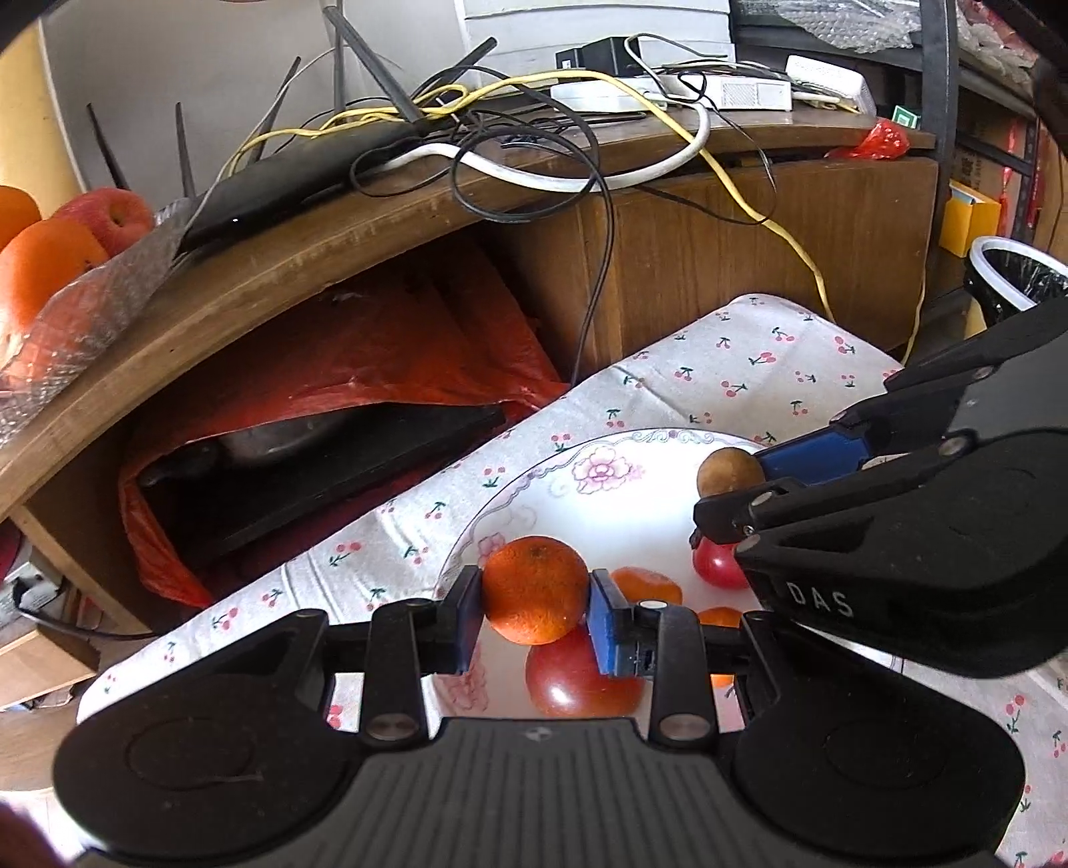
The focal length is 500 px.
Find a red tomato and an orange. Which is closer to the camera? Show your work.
Red tomato: pixel (713, 561), depth ≈ 18.0 cm
Orange: pixel (535, 583), depth ≈ 13.2 cm
Compare the depths: 13.2 < 18.0
Answer: orange
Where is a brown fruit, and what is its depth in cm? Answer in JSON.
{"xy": [728, 468], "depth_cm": 16.2}
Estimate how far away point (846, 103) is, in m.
0.37
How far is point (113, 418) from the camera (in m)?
0.17
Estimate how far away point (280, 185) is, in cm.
25.3
